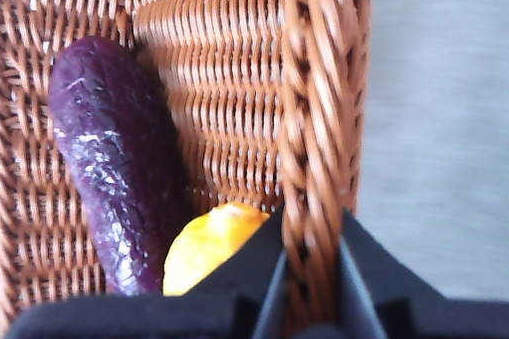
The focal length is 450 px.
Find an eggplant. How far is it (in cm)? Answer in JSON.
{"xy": [116, 155], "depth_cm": 18.6}
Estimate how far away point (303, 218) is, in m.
0.103
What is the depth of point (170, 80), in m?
0.218
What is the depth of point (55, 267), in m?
0.221
